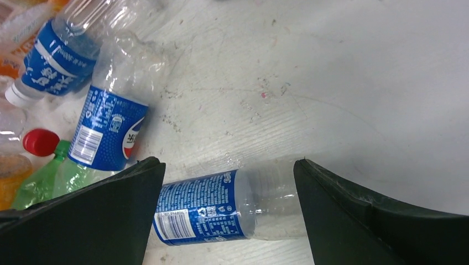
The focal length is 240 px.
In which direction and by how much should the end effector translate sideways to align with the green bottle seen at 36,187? Just about 211 mm to the left.
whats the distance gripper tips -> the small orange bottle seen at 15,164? Approximately 282 mm.
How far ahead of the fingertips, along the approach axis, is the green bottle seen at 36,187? 38 mm in the pointing direction.
